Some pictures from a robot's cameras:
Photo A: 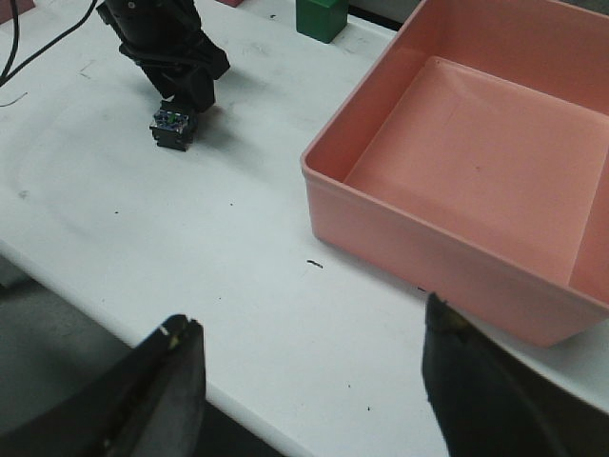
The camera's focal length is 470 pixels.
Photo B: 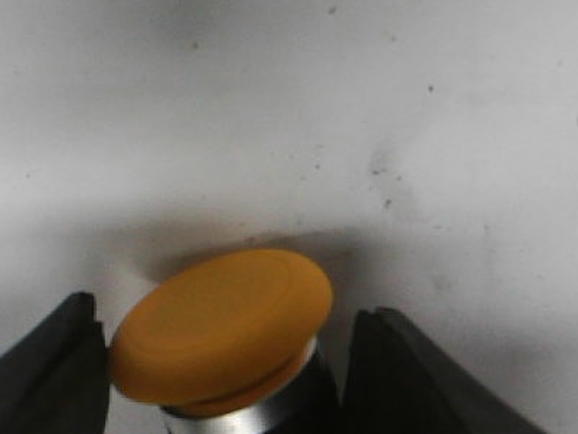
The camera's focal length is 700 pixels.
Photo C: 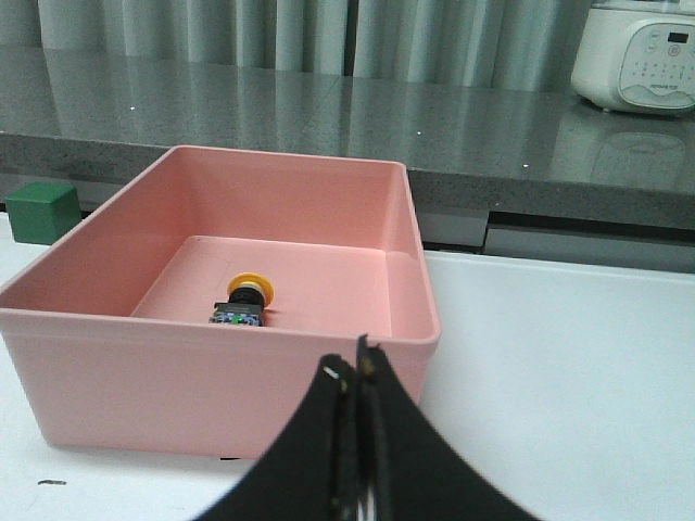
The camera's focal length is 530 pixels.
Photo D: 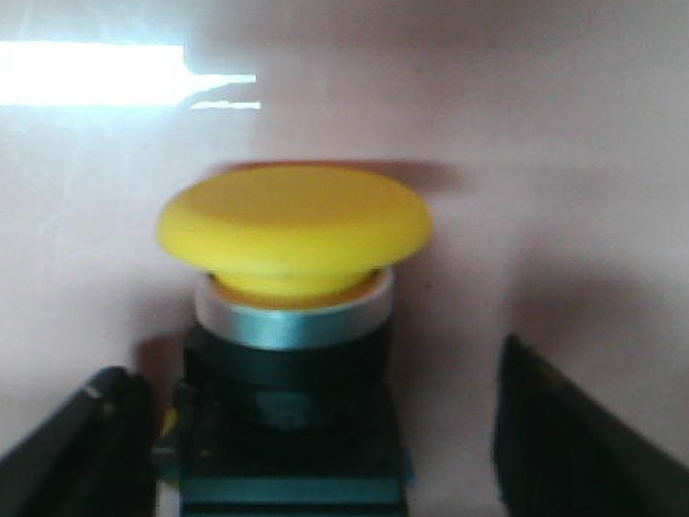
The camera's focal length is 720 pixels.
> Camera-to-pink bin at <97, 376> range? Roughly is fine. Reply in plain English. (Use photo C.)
The z-distance from the camera to the pink bin at <97, 376> is 29 centimeters.
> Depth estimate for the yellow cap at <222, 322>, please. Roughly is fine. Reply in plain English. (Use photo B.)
Looking through the camera, the yellow cap at <222, 322> is about 11 centimeters away.
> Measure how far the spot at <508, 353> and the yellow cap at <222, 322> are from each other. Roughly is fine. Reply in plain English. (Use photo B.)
Measured point to point, the spot at <508, 353> and the yellow cap at <222, 322> are 7 centimeters apart.
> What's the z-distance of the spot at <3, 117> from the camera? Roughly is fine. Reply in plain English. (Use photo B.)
Measured from the camera, the spot at <3, 117> is 12 centimeters away.
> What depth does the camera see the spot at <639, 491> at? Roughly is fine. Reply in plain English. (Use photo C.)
The depth at the spot at <639, 491> is 32 centimeters.
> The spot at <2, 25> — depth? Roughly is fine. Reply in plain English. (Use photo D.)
The picture puts the spot at <2, 25> at a depth of 12 centimeters.
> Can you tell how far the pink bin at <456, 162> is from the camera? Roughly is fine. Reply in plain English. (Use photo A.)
By my estimate, the pink bin at <456, 162> is 48 centimeters from the camera.
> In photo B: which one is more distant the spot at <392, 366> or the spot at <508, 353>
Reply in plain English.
Measured from the camera, the farther of the spot at <392, 366> and the spot at <508, 353> is the spot at <508, 353>.
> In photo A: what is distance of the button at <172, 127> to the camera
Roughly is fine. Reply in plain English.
Along the camera's viewing axis, the button at <172, 127> is 47 centimeters out.
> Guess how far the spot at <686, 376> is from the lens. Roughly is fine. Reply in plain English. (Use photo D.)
The spot at <686, 376> is at a depth of 14 centimeters.
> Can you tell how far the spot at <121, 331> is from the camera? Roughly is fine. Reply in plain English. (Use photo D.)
The spot at <121, 331> is at a depth of 13 centimeters.
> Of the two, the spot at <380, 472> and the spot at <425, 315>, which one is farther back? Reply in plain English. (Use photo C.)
Out of the spot at <380, 472> and the spot at <425, 315>, the one further from the camera is the spot at <425, 315>.
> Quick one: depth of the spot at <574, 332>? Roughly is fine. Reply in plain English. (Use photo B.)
From the lens, the spot at <574, 332> is about 15 centimeters away.
